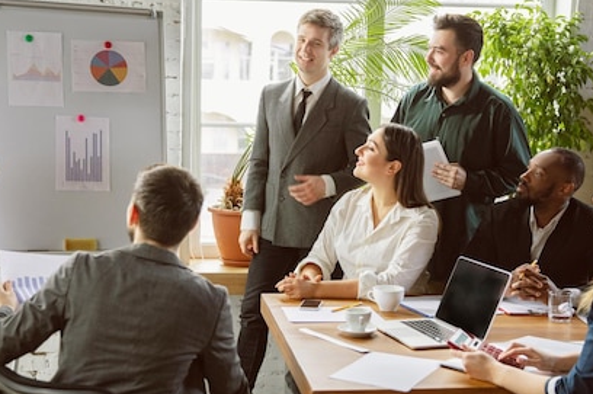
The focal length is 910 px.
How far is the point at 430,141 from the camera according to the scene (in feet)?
11.2

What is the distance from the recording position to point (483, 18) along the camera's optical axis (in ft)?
13.3

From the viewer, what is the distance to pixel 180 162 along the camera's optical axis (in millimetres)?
3930

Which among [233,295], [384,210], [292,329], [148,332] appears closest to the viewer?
[148,332]

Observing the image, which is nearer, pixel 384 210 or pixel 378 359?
pixel 378 359

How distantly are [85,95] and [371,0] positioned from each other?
1.37 metres

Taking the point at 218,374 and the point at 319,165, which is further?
the point at 319,165

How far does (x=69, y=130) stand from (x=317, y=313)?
1.42 m

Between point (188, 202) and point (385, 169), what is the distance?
119 cm

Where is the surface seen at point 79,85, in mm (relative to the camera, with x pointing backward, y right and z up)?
(-3576, -849, 437)

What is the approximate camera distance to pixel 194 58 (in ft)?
13.7

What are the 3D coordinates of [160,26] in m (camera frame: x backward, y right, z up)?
(-3.68, -0.54, 0.68)

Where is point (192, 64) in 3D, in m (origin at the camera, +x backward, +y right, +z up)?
(-4.18, -0.47, 0.60)

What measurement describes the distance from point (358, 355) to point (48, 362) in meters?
2.07

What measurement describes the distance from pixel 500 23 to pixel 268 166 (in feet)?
3.98

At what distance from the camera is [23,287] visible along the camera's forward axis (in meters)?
3.25

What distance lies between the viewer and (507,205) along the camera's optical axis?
333 cm

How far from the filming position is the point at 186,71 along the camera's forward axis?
3947 millimetres

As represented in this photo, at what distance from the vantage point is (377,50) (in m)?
4.08

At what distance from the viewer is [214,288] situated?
205 centimetres

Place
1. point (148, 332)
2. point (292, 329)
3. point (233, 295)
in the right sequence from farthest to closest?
point (233, 295), point (292, 329), point (148, 332)

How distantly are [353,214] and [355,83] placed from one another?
0.95 meters

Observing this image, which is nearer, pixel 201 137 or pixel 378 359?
pixel 378 359
